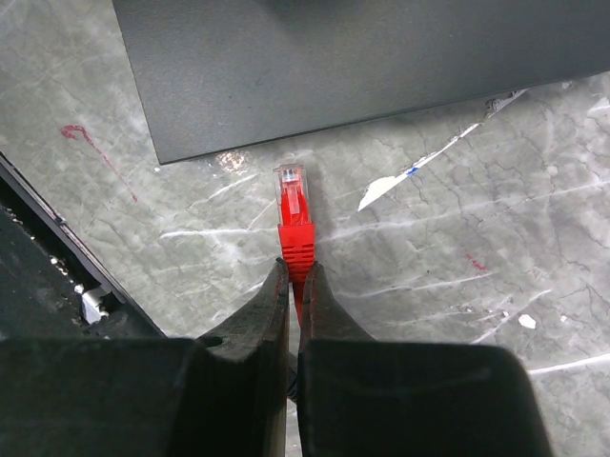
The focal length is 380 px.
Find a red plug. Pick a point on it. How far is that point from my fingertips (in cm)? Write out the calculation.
Where the fingertips would meet: at (298, 273), depth ≈ 14.9 cm
Red plug: at (295, 228), depth ≈ 13.5 cm
Ahead = object depth - fingertip depth = 13.5 - 14.9 = -1.4 cm
Right of the fingertips ≈ 0.0 cm
Down from the fingertips ≈ -1.8 cm
Distance = √(ahead² + right² + down²) = √((-1.4)² + 0.0² + (-1.8)²) = 2.3 cm
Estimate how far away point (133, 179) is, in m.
0.153
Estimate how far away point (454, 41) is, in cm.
11.7
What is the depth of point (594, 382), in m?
0.167
